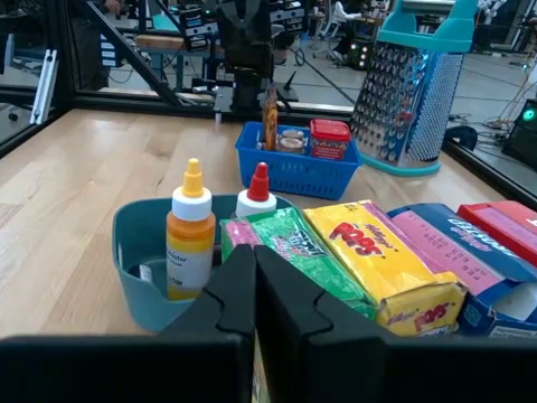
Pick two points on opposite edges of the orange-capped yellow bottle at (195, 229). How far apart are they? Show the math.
Real size: about 3.3 cm
Edges: (167, 229), (214, 229)
Size in the image = 214 - 167 = 47 px
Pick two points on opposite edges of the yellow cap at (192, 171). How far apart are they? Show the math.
Real size: about 2.6 cm
Edges: (192, 158), (192, 197)
Size in the image = 197 - 158 = 39 px
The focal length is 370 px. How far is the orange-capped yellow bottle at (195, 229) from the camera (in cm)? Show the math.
Distance from the camera = focal length * real size / size in the image = 370 * 3.3 / 47 = 26.0 cm
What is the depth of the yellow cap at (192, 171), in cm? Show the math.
Distance from the camera = focal length * real size / size in the image = 370 * 2.6 / 39 = 24.7 cm
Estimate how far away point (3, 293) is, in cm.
29.1
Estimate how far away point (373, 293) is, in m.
0.13
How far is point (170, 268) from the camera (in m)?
0.27
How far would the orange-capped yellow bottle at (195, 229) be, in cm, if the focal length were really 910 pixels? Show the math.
Distance from the camera = focal length * real size / size in the image = 910 * 3.3 / 47 = 63.9 cm
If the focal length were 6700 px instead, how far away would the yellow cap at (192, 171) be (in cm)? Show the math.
Distance from the camera = focal length * real size / size in the image = 6700 * 2.6 / 39 = 446.7 cm
